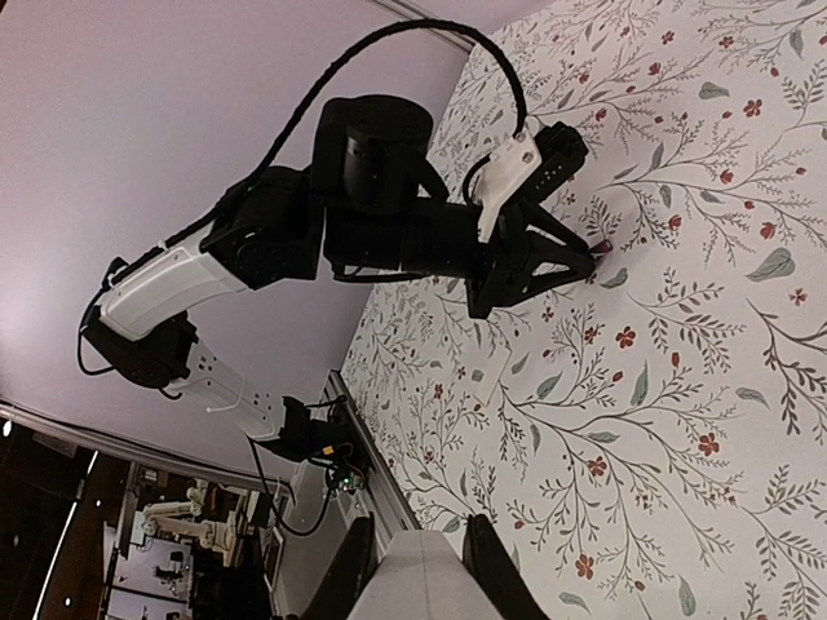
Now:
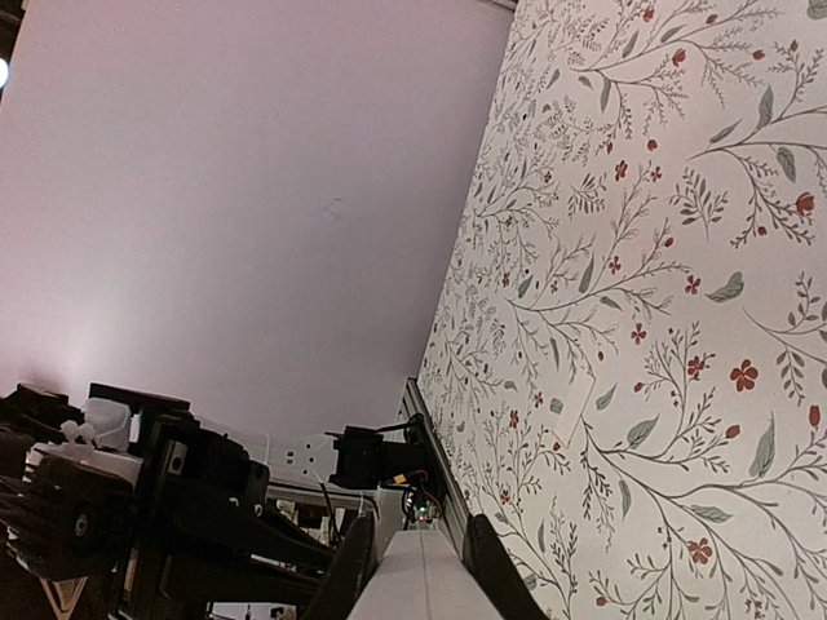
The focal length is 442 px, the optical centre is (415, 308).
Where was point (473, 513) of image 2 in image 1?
[397, 477]
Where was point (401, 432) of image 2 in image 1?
[327, 410]
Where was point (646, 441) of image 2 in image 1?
[552, 392]
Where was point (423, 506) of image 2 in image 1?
[346, 478]
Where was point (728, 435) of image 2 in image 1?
[614, 379]
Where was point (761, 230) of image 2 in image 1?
[643, 239]
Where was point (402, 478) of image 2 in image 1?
[330, 449]
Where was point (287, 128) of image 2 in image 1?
[253, 126]
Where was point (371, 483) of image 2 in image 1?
[300, 454]
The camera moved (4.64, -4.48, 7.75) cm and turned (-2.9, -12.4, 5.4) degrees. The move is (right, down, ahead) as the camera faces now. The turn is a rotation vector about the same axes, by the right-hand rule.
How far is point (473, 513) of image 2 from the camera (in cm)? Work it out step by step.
Match in image 1: (397, 477)
Lens distortion: too large to triangulate
Depth ≈ 45.0 cm
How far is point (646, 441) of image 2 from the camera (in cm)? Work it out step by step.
Match in image 1: (552, 392)
Lens distortion: too large to triangulate
Depth ≈ 24.1 cm
